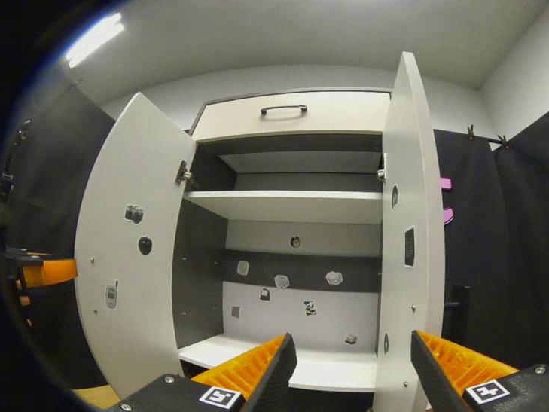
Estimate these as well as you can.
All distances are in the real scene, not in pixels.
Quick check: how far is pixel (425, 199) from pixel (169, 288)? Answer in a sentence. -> The distance from pixel (425, 199) to pixel (169, 288) is 37.4 cm.
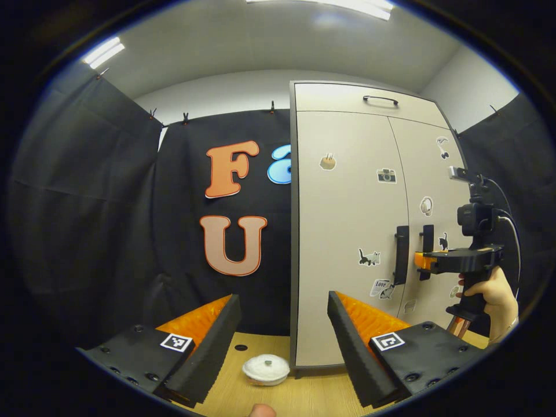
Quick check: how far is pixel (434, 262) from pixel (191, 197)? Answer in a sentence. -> The distance from pixel (434, 262) to pixel (191, 197) is 101.1 cm.
